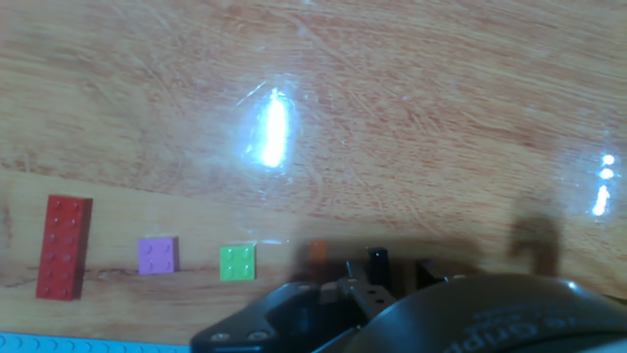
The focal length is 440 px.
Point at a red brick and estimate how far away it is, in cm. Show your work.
Position in the image: (64, 247)
Endpoints: (57, 299), (70, 196)
Span in the image = sqrt((70 - 57)**2 + (299 - 196)**2) = 104 px
Real span ~ 4.8 cm
Depth = focal length * real span / span in the image = 440 * 4.8 / 104 = 20.3 cm
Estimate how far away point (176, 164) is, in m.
0.220
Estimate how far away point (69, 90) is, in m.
0.217
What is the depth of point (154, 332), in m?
0.217
